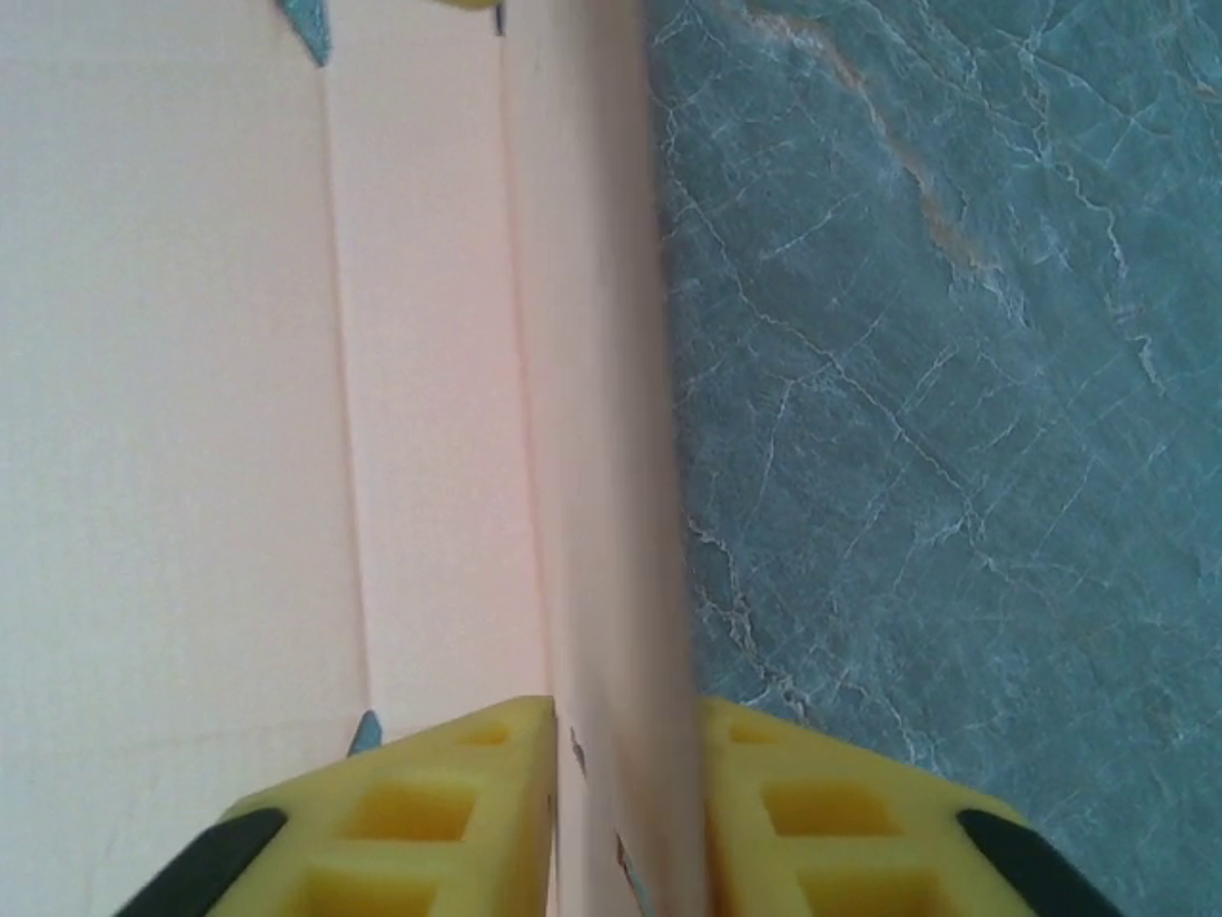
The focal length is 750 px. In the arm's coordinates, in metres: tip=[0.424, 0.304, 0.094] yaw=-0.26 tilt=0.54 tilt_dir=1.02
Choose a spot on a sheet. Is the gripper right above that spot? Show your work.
Sheet: pixel (193, 383)
Spot straight below the gripper: (572, 645)
Gap right in the image ≈ -0.077 m
Gap up in the image ≈ 0.053 m
Image right, in the arm's axes = (cos(yaw), sin(yaw)) = (cos(-0.26), sin(-0.26)) = (0.966, -0.257)
Image up, in the arm's axes = (-sin(yaw), cos(yaw)) = (0.257, 0.966)
Move = gap right × image right + gap up × image up = -0.077 × (0.966, -0.257) + 0.053 × (0.257, 0.966) = (-0.061, 0.071) m
Target = tip + move = (0.424, 0.304) + (-0.061, 0.071) = (0.363, 0.375) m
Distance to move = √((-0.061)² + 0.071²) = 0.094 m
Lined up (within 0.02 m)? 0.094 ≥ 0.02, so no
